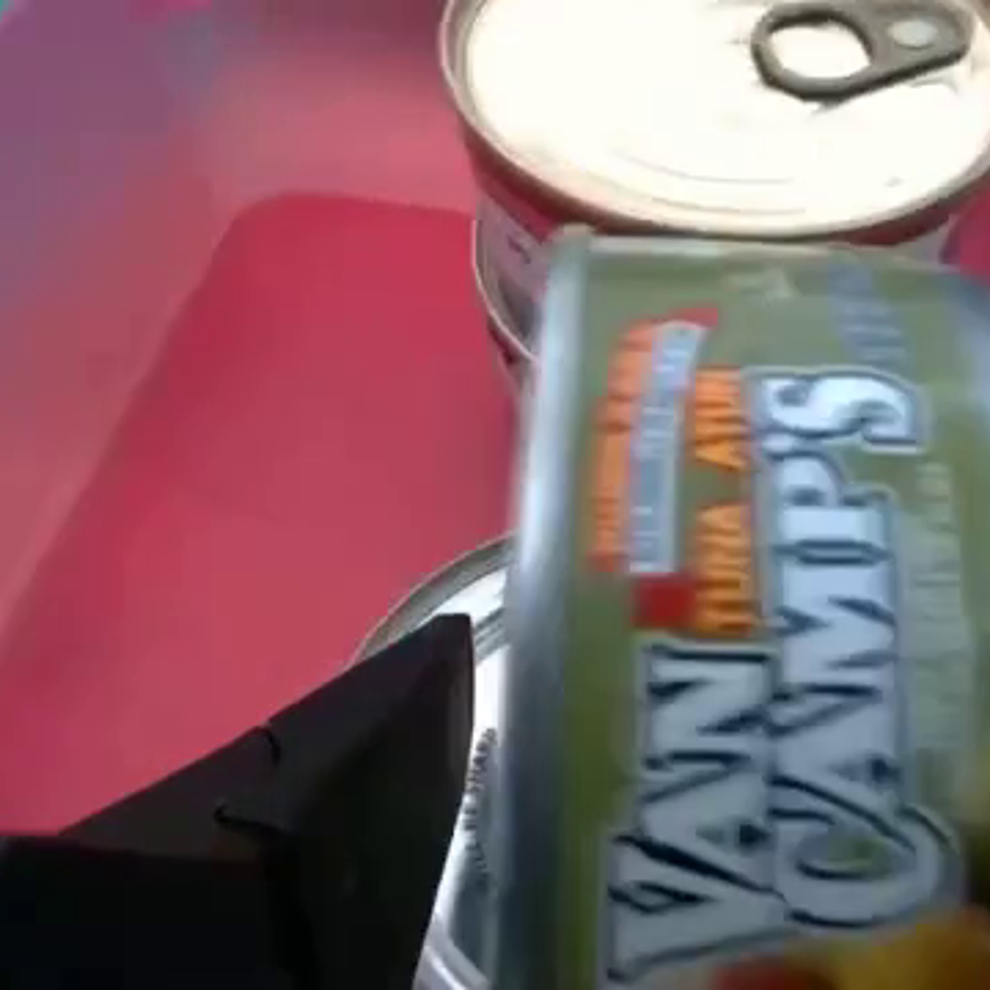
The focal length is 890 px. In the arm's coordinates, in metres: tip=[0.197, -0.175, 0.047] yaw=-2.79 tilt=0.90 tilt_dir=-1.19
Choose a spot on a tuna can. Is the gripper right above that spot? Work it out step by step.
Tuna can: at (812, 606)
Where the gripper would land: (698, 649)
Error right in the picture: about 0.006 m
Error up in the picture: about -0.014 m (measured in the arm's xy plane; from this camera angle, the point appears above the landing spot)
Picture right, in the arm's axes = (cos(yaw), sin(yaw)) = (cos(-2.79), sin(-2.79)) = (-0.939, -0.344)
Picture up, in the arm's axes = (-sin(yaw), cos(yaw)) = (0.344, -0.939)
Move = error right * picture right + error up * picture up = 0.006 * (-0.939, -0.344) + (-0.014) * (0.344, -0.939) = (-0.010, 0.011) m
Target = tip + move = (0.197, -0.175) + (-0.010, 0.011) = (0.187, -0.164) m
Distance to move = sqrt((-0.010)^2 + 0.011^2) = 0.015 m
Lined up (within 0.02 m)? 0.015 < 0.02, so yes
